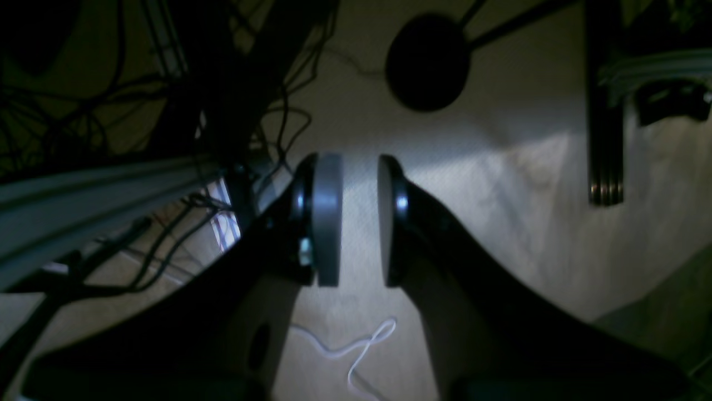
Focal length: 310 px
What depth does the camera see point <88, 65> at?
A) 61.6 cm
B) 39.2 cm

A) 61.6 cm

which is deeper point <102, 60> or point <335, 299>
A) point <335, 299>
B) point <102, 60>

A) point <335, 299>

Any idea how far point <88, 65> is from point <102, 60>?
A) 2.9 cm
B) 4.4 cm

A) 2.9 cm

